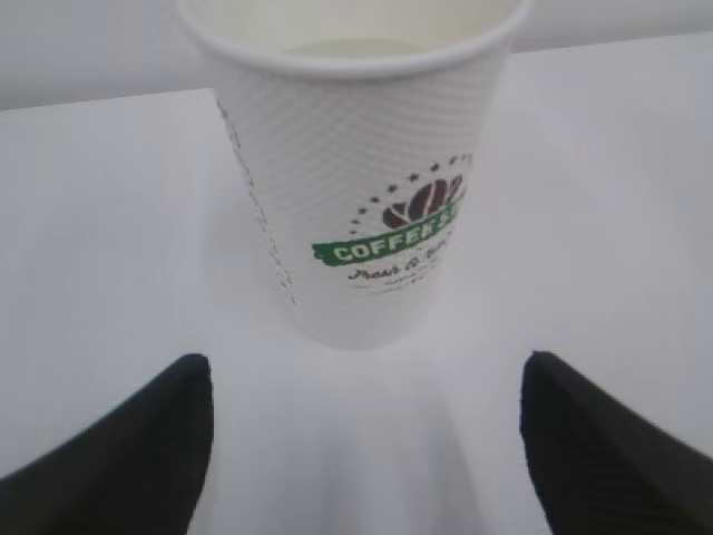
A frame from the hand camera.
Find the distance between the cup at (358, 190) and the camera. (in millimeters) Tell me briefly. -> The cup at (358, 190) sits about 133 millimetres away.
How much distance separates the camera from the spot at pixel (210, 37) in millimeters? Tell me briefly. -> The depth is 114 millimetres.
What distance separates the spot at pixel (9, 183) from the camera in millimeters? Tell me briefly. -> I'd estimate 273 millimetres.
what is distance of the spot at pixel (228, 414) to the camera
(in millimeters) Tell me briefly. -> Approximately 180 millimetres.
